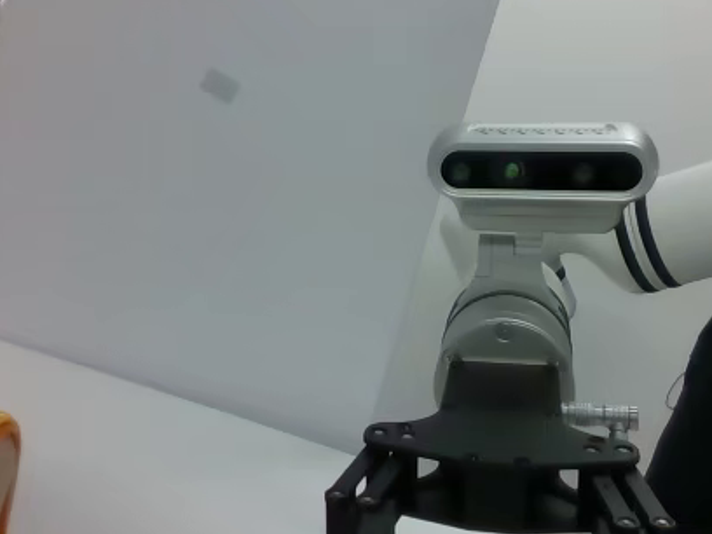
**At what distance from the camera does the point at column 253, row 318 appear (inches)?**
approx. 36.0 in

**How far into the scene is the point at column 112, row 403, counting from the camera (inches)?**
approx. 33.2 in

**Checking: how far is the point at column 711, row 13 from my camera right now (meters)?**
approx. 1.775 m

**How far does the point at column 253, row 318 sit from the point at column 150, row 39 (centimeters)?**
approx. 25.7 cm

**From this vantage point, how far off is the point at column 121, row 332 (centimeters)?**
approx. 92.4 cm

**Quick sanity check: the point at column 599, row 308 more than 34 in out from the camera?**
yes

